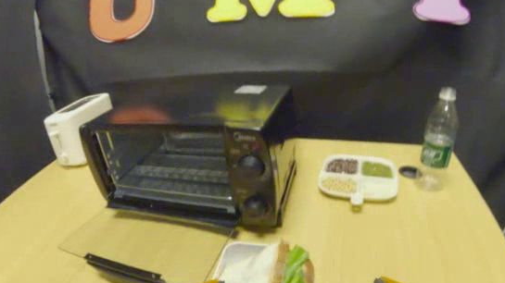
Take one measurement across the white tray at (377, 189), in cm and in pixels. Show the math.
Real size ≈ 15.6 cm
Opposite edges: (318, 180), (397, 180)
Size in pixels = 397 - 318 = 79 px
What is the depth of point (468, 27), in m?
0.585
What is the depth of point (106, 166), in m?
0.456
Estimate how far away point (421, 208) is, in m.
0.488
